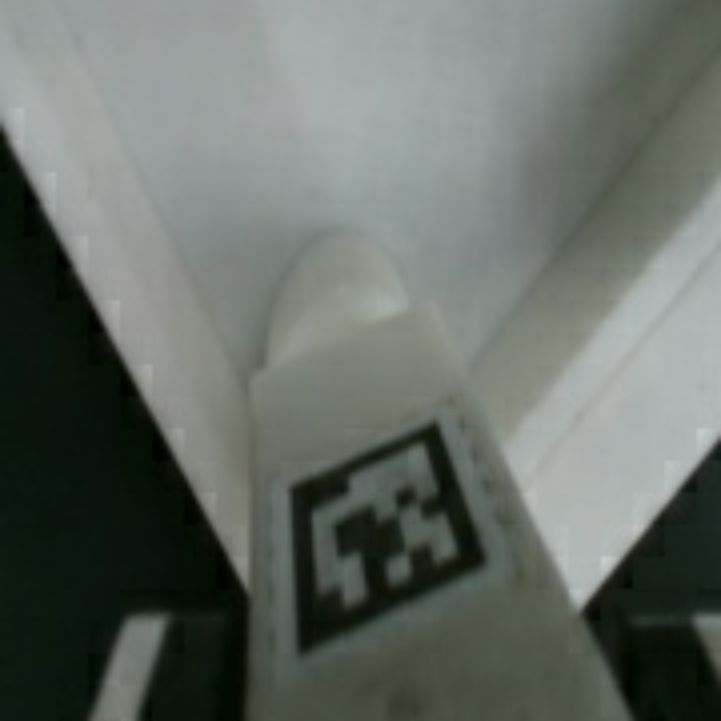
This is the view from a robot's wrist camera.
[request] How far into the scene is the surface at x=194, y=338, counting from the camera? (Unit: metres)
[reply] I'd say 0.125 metres.
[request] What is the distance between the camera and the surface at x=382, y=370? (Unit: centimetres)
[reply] Somewhere near 9.7 centimetres.
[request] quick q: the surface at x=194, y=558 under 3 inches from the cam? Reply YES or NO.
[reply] NO
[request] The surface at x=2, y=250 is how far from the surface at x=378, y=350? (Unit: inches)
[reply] My estimate is 3.2 inches.
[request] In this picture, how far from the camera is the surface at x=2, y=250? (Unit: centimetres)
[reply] Maybe 13.0 centimetres.
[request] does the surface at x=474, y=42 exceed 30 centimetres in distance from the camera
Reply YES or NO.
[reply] NO
